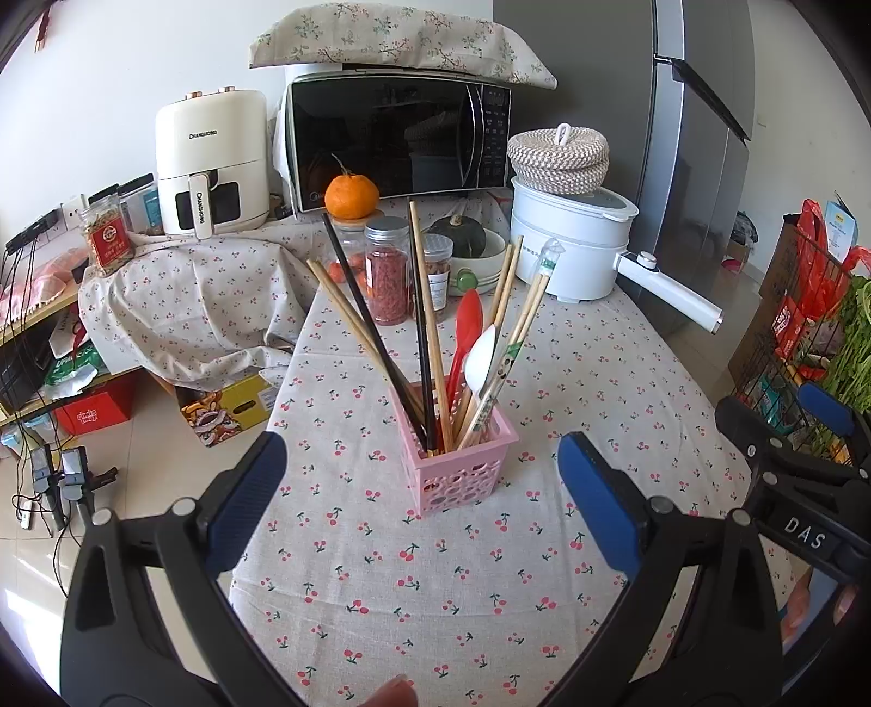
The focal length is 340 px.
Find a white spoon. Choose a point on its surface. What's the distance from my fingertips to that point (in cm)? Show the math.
Where the fingertips would meet: at (420, 429), depth ≈ 13.1 cm
White spoon: at (480, 355), depth ≈ 22.7 cm
Forward = object depth − fingertip depth = 22.7 − 13.1 = 9.6 cm
Right of the fingertips ≈ 4.1 cm
Down from the fingertips ≈ -2.5 cm
Total distance = √(forward² + right² + down²) = √(9.6² + 4.1² + (-2.5)²) = 10.7 cm
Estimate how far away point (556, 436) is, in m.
0.332
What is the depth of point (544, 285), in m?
0.224
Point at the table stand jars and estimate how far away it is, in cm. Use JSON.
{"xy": [387, 271], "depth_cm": 42.4}
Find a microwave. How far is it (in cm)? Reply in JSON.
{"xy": [397, 142], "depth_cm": 53.3}
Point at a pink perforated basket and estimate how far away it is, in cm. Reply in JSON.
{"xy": [455, 466], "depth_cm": 21.3}
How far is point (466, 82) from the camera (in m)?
0.495
